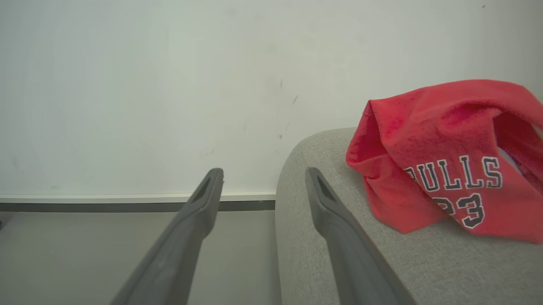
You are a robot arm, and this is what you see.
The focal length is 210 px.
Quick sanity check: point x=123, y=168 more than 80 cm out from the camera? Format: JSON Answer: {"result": false}
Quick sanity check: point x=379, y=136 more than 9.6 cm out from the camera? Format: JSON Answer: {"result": true}
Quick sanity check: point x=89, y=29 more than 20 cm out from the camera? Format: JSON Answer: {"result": true}
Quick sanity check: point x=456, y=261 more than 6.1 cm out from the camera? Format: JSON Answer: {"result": true}
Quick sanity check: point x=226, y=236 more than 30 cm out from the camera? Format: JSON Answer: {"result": true}
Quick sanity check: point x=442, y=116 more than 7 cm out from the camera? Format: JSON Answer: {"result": true}
